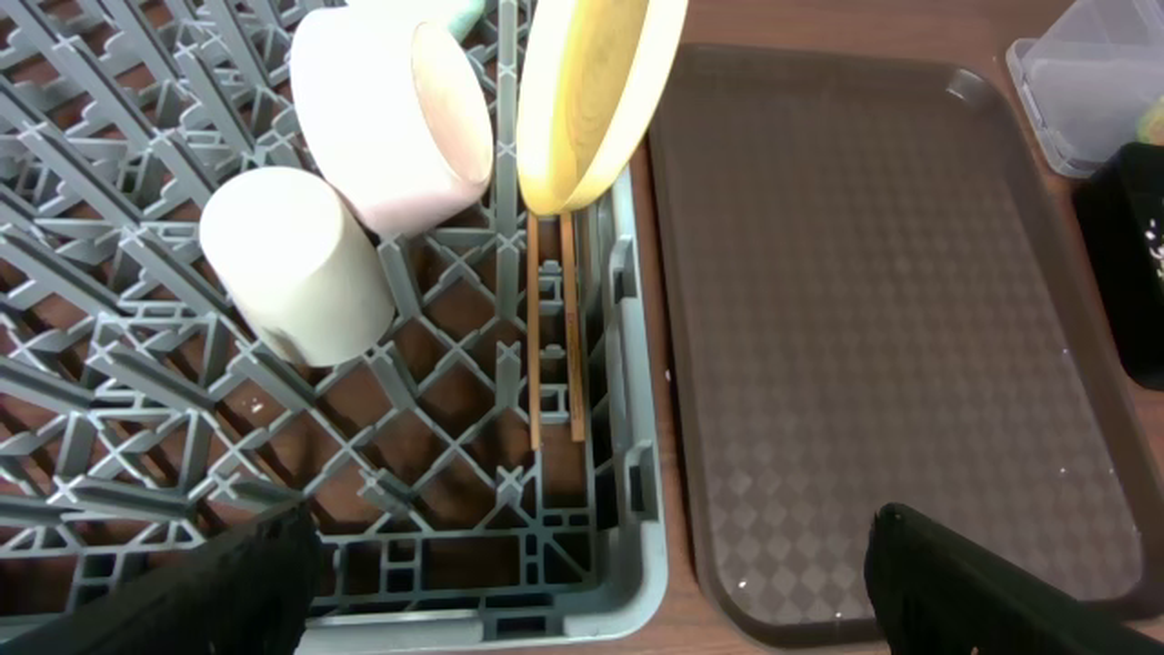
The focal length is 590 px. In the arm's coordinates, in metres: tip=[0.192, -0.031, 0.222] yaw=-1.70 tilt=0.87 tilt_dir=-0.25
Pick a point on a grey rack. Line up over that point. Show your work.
Grey rack: at (128, 315)
Going straight down, the gripper lands at: (520, 565)
Error right in the picture ≈ -0.225 m
Error up in the picture ≈ 0.125 m
Picture right, in the arm's axes = (cos(yaw), sin(yaw)) = (cos(-1.70), sin(-1.70)) = (-0.129, -0.992)
Picture up, in the arm's axes = (-sin(yaw), cos(yaw)) = (0.992, -0.129)
Move = error right × picture right + error up × picture up = -0.225 × (-0.129, -0.992) + 0.125 × (0.992, -0.129) = (0.153, 0.207) m
Target = tip + move = (0.192, -0.031) + (0.153, 0.207) = (0.345, 0.176) m
Distance to move = √(0.153² + 0.207²) = 0.257 m
Lined up before moving (within 0.02 m)? 0.257 ≥ 0.02, so no
